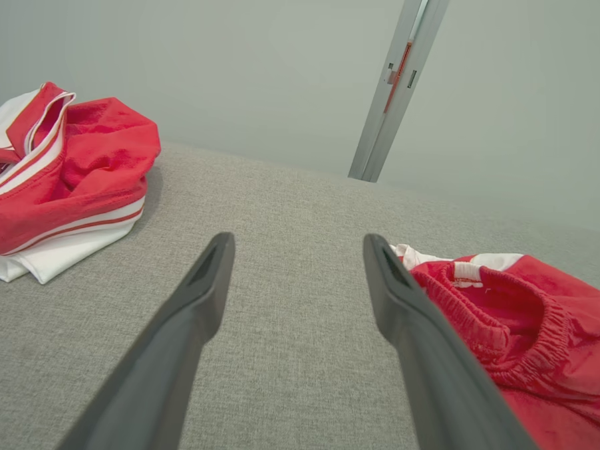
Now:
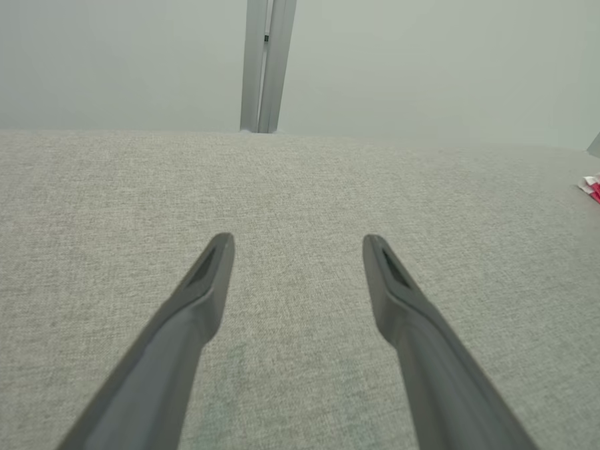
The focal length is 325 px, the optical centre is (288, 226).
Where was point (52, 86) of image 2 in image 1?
[226, 123]
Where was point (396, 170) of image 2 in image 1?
[472, 224]
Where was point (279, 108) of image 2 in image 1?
[383, 164]
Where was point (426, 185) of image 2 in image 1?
[492, 238]
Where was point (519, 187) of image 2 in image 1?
[571, 257]
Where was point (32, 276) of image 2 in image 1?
[268, 231]
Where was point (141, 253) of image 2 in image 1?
[317, 233]
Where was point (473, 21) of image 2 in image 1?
[567, 119]
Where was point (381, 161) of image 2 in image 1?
[462, 216]
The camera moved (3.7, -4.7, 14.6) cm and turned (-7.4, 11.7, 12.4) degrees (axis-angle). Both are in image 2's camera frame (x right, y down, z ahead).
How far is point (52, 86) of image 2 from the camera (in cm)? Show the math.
In image 1: (226, 123)
Lens distortion: too large to triangulate
Depth ≈ 49.4 cm
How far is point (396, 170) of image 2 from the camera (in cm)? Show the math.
In image 1: (472, 224)
Lens distortion: small
Without the rotation = (472, 224) rotated by (7.4, -11.7, -12.4) degrees = (386, 154)
Disparity in y = 154 − 170 = -16 px
Pixels from centre = 154 − 226 = -72 px
Depth = (focal length × move down − pixels from centre × move ahead) ÷ disparity = (325 × (-4.7) − (-72) × 14.6) ÷ (-16) = (-1527.5 − (-1051.2)) ÷ (-16) = -476.3 ÷ (-16) = 29.8 cm
